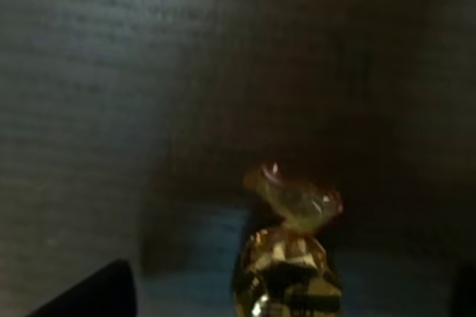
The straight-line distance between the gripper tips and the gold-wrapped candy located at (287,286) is 1 cm.
